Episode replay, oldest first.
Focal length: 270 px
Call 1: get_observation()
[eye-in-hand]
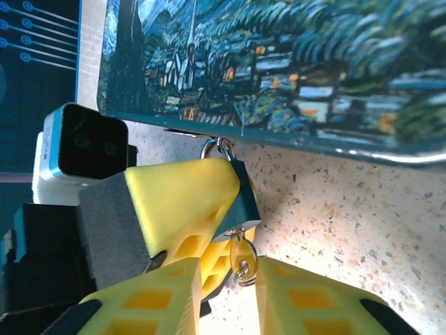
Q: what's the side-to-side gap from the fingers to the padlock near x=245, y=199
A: right: 0.3 in
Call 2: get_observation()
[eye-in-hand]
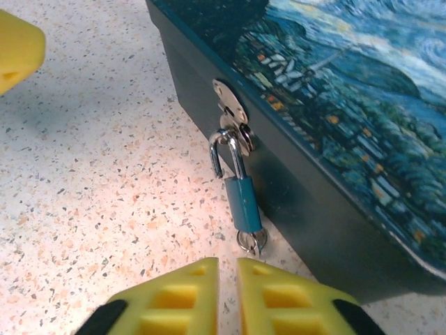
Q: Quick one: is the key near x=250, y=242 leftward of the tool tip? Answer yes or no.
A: no
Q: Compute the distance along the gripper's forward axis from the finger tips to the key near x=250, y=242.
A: roughly 1.4 in
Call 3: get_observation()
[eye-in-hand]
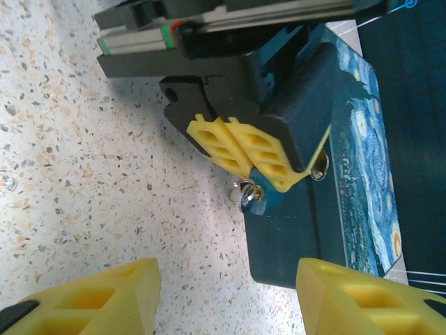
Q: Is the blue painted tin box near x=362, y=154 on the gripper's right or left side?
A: right
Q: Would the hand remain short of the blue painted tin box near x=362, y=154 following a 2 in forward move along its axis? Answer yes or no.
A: yes
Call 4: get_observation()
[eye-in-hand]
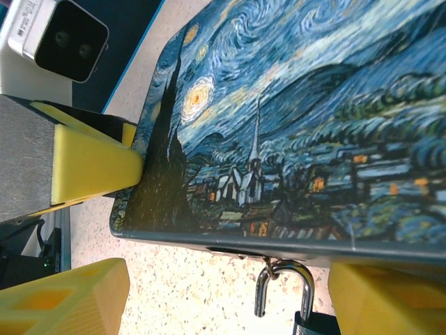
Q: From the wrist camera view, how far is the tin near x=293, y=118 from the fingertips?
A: roughly 2.2 in
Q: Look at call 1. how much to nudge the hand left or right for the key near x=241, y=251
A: right: 0.2 in
